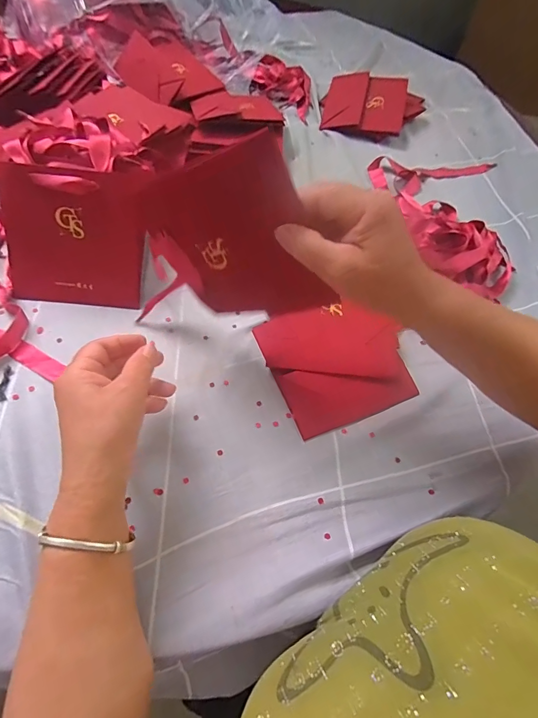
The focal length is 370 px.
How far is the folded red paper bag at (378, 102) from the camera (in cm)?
66.8
